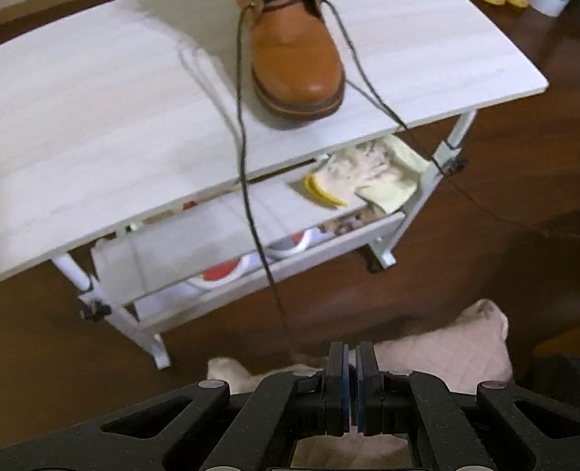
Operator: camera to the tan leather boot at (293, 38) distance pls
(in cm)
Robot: 41.6 cm
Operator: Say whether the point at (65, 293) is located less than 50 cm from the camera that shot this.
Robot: No
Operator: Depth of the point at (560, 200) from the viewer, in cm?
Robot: 119.5 cm
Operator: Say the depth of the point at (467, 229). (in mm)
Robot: 1126 mm
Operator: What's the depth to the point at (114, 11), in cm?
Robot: 50.9 cm
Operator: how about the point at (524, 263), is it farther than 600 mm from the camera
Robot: Yes
